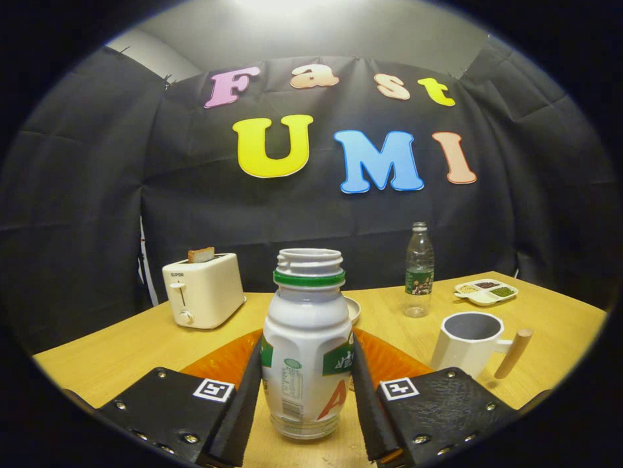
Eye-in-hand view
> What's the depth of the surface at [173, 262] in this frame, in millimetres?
743
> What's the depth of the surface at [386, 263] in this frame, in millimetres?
765
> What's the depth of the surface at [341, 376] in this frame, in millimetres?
95
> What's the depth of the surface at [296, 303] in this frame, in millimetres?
98
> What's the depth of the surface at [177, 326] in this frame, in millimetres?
370
